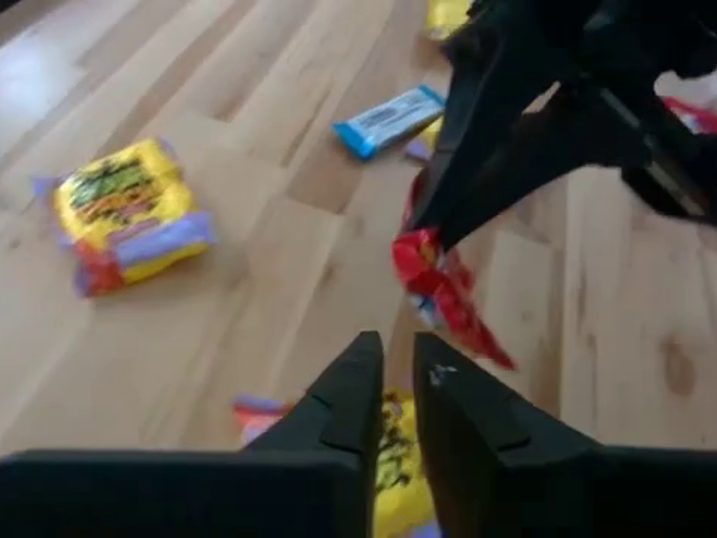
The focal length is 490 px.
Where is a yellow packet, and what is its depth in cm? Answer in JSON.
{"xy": [133, 224], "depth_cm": 22.8}
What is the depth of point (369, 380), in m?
0.078
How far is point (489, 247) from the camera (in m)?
0.283
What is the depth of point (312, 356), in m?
0.227
